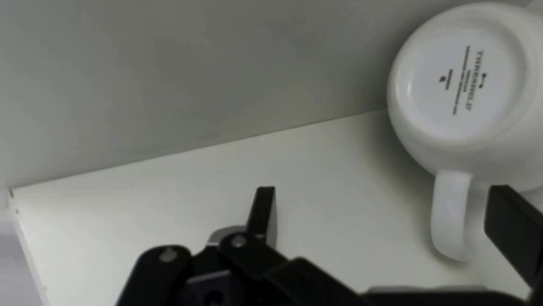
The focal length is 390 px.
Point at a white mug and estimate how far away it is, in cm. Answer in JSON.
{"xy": [497, 99], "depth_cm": 17.0}
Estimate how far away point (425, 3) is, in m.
0.181
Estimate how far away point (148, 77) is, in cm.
12.0
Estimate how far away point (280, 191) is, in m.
0.182
